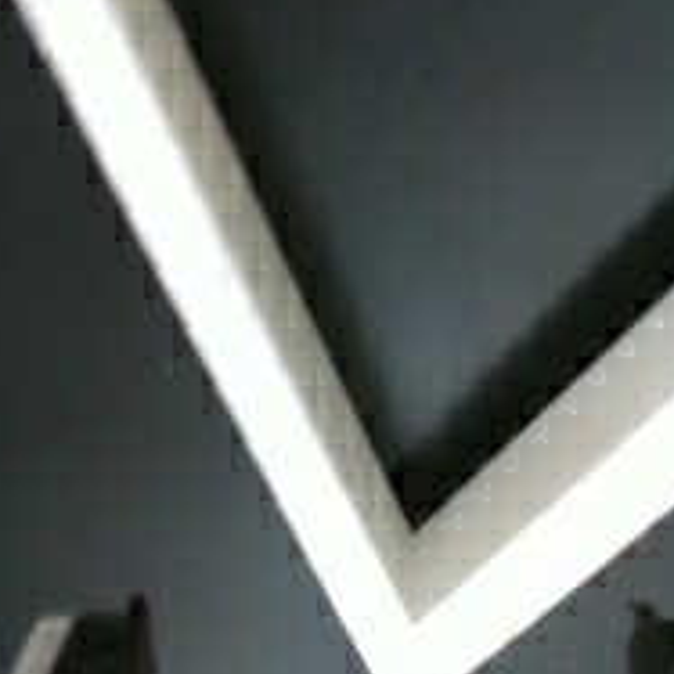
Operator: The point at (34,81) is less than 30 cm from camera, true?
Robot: yep
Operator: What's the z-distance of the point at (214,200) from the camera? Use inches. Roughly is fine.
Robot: Roughly 7 in from the viewpoint.
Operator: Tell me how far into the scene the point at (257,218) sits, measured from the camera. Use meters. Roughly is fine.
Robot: 0.19 m from the camera.
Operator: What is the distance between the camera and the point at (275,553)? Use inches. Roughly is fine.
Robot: Approximately 9 in.
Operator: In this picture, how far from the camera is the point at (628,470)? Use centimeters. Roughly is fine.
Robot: Approximately 17 cm.
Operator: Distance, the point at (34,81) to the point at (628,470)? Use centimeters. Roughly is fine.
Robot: Roughly 21 cm in a straight line.
